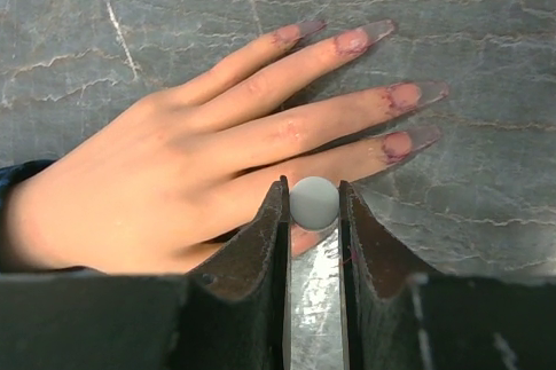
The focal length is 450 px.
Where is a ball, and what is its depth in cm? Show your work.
Pixel: (315, 196)
Opposite edges: (314, 176), (314, 230)
Apparent span = 230 - 176 = 54 px
Real span ≈ 1.6 cm
Depth = focal length * real span / apparent span = 450 * 1.6 / 54 = 13.3 cm
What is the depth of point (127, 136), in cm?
18.8
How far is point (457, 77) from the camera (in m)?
0.173
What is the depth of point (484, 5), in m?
0.170
